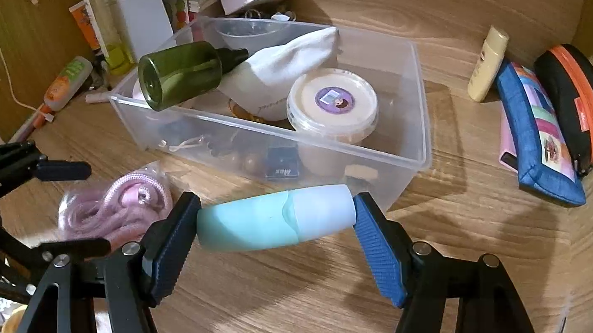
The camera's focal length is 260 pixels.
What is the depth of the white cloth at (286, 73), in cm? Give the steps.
Real size ≈ 9.7 cm
Opposite edges: (241, 107), (338, 36)
Apparent size = √((338 - 241)² + (107 - 36)²) = 120 px
Distance from the camera = focal length × real size / apparent size = 260 × 9.7 / 120 = 21.0 cm
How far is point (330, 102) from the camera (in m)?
0.179
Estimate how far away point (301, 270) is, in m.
0.161
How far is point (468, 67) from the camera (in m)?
0.278
